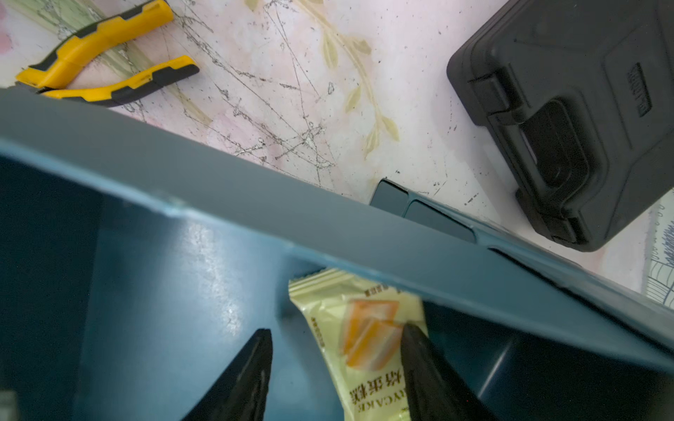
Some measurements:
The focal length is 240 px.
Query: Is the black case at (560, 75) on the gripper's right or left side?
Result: right
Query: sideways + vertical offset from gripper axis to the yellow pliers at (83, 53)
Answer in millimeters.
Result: 195 left / 106 up
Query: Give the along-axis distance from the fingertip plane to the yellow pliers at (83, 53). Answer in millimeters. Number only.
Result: 147
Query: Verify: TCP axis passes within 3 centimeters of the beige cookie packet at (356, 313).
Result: Yes.
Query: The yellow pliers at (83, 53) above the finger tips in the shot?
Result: Yes.
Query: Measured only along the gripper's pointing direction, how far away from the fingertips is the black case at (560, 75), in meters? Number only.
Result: 0.146
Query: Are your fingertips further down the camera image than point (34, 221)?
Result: Yes.
